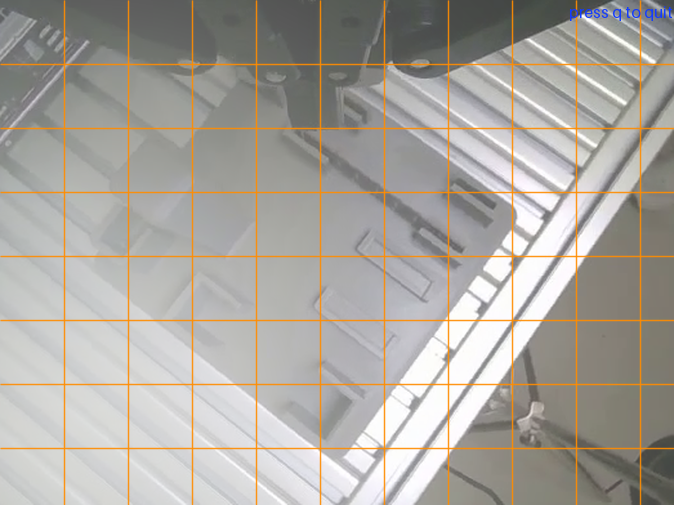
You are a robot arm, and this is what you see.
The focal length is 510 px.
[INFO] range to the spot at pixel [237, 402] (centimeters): 34.3
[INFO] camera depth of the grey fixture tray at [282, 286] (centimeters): 34.5
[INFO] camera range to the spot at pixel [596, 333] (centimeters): 108.9
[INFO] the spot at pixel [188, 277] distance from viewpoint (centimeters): 35.0
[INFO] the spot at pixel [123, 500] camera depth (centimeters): 33.8
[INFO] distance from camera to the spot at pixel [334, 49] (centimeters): 10.7
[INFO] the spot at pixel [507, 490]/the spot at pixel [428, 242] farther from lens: spot at pixel [507, 490]
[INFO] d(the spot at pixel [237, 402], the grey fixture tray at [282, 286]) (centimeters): 8.3
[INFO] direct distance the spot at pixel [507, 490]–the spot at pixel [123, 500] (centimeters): 94.2
